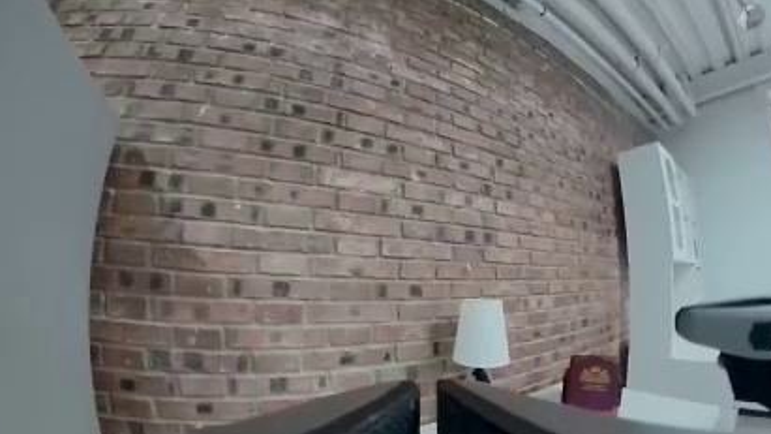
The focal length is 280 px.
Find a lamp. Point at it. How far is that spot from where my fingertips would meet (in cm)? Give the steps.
Where the fingertips would meet: pixel (444, 367), depth ≈ 11.0 cm
Lamp: pixel (481, 344), depth ≈ 70.6 cm
Ahead = object depth - fingertip depth = 70.6 - 11.0 = 59.6 cm
Right of the fingertips ≈ 13.9 cm
Down from the fingertips ≈ 22.8 cm
Total distance = sqrt(ahead^2 + right^2 + down^2) = sqrt(59.6^2 + 13.9^2 + 22.8^2) = 65.3 cm
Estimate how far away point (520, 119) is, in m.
1.154
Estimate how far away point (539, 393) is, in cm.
96.8
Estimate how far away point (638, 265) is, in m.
1.335
